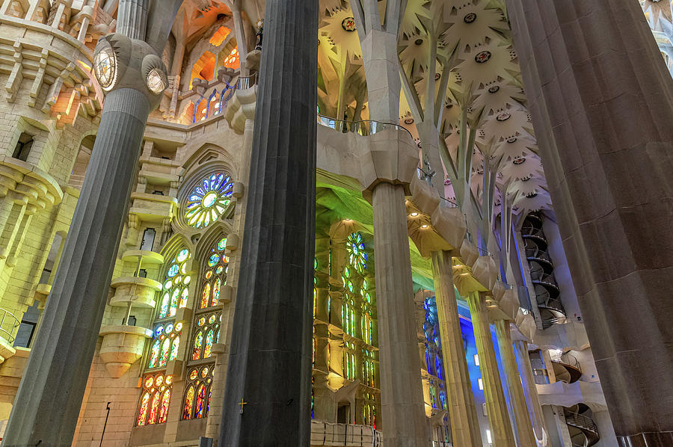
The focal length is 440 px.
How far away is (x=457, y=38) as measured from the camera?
1645 centimetres

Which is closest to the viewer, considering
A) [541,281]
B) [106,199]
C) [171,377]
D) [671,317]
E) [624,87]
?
[671,317]

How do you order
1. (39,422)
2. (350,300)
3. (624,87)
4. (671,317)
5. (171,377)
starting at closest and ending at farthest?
(671,317) → (624,87) → (39,422) → (171,377) → (350,300)

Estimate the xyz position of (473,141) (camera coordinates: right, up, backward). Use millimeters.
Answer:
(5433, 3242, -17469)

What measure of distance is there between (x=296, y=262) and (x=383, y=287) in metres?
4.42

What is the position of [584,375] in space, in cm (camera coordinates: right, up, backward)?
(1275, -783, -2269)

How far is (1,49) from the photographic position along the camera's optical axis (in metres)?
13.1

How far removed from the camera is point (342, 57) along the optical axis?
16.0m

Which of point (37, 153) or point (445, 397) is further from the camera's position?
point (445, 397)

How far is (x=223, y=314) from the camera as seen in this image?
10.3 m

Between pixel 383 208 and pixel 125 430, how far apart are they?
1022cm

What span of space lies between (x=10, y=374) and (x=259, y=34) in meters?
12.3

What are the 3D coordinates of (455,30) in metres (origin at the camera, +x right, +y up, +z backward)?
(4.37, 7.12, -16.25)

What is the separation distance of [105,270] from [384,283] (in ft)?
15.6

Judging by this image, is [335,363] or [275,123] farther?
[335,363]

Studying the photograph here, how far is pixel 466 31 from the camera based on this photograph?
16.4m

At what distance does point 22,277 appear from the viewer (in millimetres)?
12453

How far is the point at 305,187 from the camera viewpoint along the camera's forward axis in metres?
4.69

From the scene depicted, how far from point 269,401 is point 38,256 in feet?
41.3

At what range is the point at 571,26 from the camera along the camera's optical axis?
10.1 feet

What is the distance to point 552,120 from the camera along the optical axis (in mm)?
3023

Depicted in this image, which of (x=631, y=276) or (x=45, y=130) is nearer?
(x=631, y=276)

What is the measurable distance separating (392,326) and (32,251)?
11.1 metres
